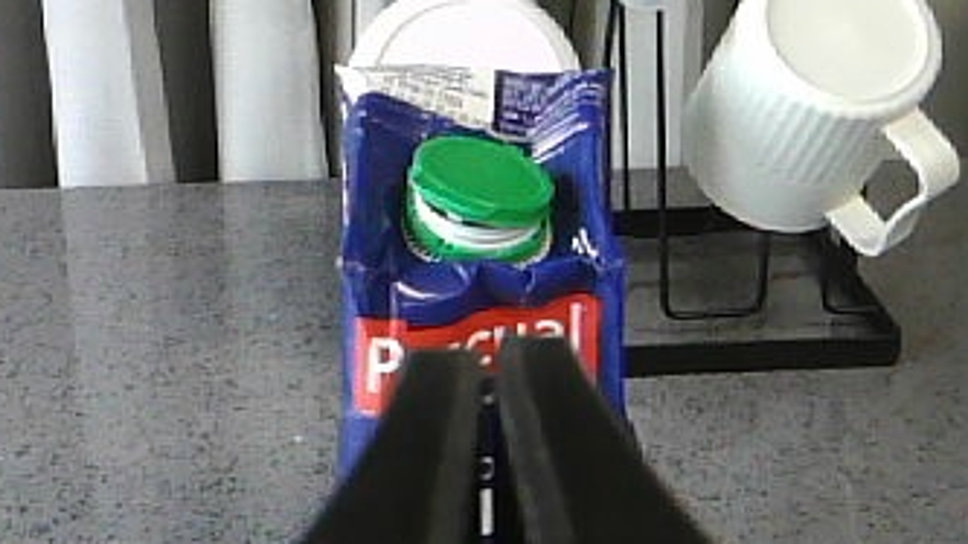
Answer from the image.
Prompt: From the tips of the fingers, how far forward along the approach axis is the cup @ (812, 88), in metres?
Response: Approximately 0.385 metres.

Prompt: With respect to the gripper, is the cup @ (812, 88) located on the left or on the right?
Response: Right, as far as I can tell.

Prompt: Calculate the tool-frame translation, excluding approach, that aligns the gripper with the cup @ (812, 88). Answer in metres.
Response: Move 0.112 metres to the right and 0.112 metres down.

